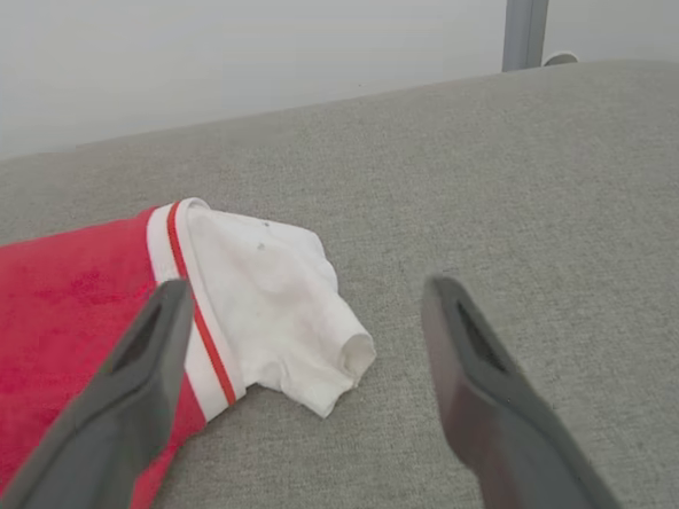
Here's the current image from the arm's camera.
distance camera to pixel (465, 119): 38 centimeters
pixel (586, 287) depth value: 27 centimeters
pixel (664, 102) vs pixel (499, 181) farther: Pixel (664, 102)
